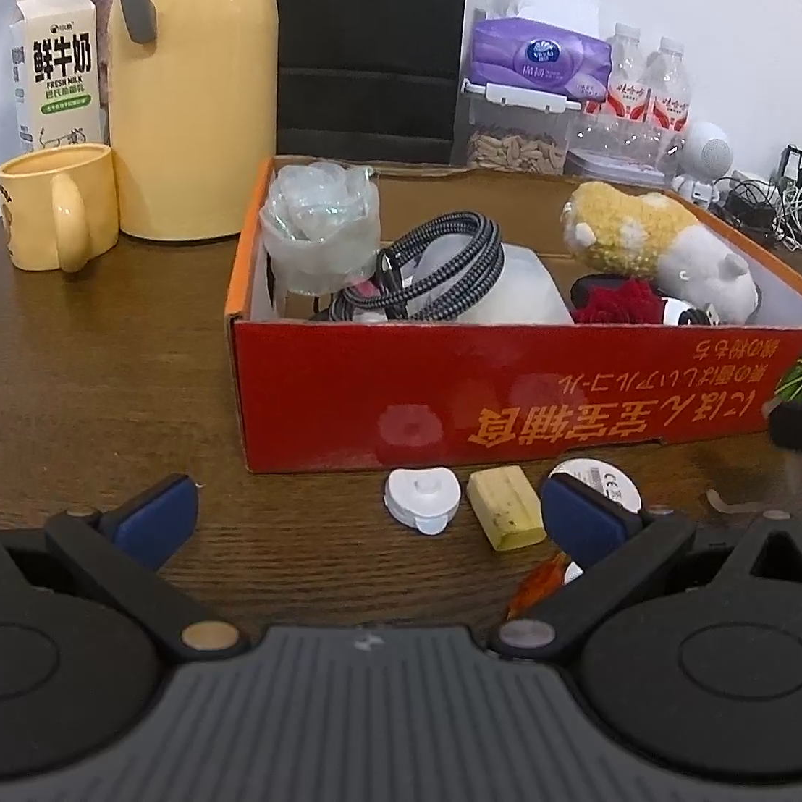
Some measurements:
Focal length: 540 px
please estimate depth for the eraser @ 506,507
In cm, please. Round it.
18 cm
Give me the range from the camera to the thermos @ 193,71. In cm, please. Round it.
33 cm
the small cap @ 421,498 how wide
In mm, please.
27 mm
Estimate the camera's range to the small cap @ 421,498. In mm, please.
189 mm
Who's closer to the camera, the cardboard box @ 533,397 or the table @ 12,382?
The cardboard box
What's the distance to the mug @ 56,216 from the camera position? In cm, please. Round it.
30 cm
